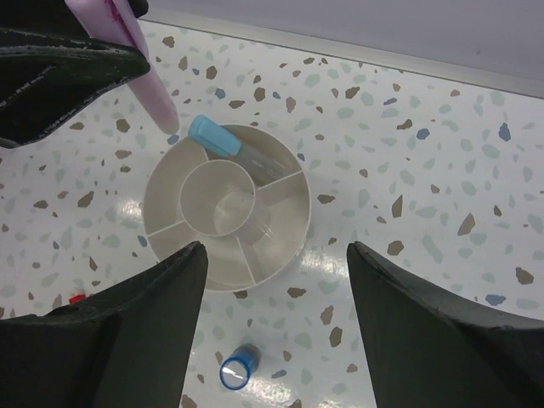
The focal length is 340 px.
To center on the pink marker, the arm must translate left.
